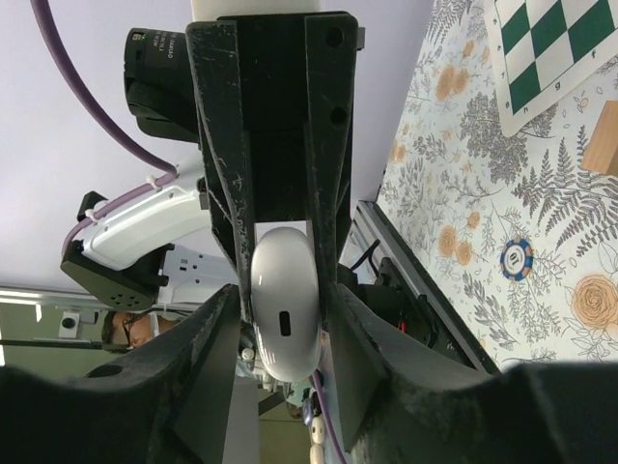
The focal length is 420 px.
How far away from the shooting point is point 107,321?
91.1 centimetres

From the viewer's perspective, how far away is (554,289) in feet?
1.17

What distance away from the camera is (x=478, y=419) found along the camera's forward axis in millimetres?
38

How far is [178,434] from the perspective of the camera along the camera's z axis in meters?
0.06

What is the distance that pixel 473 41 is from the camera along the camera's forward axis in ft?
1.70

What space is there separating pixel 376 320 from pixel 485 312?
0.38 metres

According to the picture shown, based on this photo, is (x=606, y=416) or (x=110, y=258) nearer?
(x=606, y=416)

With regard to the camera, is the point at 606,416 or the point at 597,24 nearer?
the point at 606,416

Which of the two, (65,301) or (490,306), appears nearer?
(490,306)

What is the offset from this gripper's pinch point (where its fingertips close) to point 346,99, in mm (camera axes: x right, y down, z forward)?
(25, -76, 29)

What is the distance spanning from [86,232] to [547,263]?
432mm

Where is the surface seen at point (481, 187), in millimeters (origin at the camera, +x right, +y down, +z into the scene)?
(189, -49, 471)

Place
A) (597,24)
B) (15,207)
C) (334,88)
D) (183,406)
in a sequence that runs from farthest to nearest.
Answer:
(15,207), (597,24), (334,88), (183,406)

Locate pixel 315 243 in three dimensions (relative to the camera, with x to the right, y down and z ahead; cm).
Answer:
(0.2, 0.4, 16.5)

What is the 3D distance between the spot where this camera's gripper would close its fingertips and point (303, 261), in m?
0.02

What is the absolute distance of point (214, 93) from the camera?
0.17 meters

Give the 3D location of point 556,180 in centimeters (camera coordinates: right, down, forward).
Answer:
(21.1, -4.4, 36.7)

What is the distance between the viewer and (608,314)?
305 millimetres

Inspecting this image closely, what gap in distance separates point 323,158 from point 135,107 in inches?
6.21

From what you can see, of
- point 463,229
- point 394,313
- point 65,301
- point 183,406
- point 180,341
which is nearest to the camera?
point 183,406

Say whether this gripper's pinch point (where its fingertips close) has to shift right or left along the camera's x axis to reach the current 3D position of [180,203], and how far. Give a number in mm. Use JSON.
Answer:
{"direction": "left", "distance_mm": 102}

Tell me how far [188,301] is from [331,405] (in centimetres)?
51.0

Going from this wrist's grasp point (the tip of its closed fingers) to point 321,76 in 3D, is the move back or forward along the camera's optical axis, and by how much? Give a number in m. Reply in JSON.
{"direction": "forward", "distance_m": 0.026}

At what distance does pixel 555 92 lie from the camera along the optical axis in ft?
1.24

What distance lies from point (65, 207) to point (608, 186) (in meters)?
0.85

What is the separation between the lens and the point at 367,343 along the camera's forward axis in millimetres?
88

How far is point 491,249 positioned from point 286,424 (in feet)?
9.43
